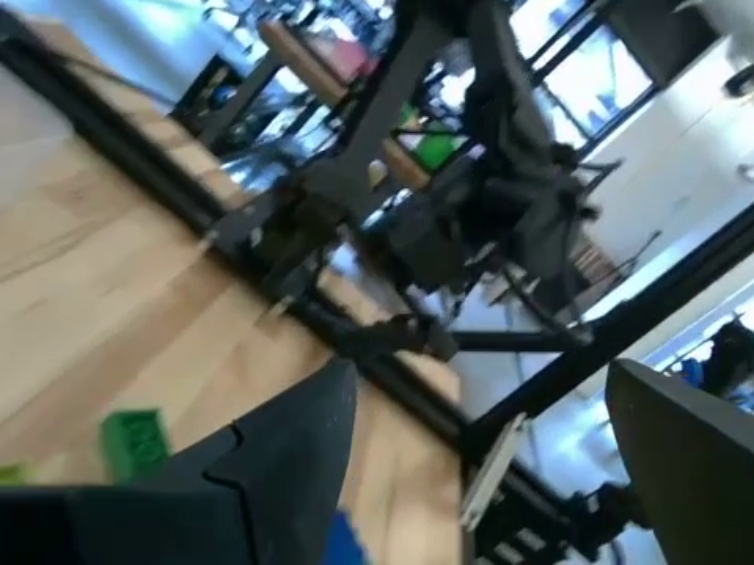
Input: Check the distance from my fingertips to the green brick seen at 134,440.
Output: I'd put it at 32.2 centimetres.
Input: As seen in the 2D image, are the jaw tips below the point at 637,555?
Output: No.
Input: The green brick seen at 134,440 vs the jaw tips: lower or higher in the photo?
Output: The green brick seen at 134,440 is lower in the photo.
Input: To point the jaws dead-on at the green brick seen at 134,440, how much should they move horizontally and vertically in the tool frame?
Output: Go 21.6 centimetres to the left and 15.4 centimetres down.
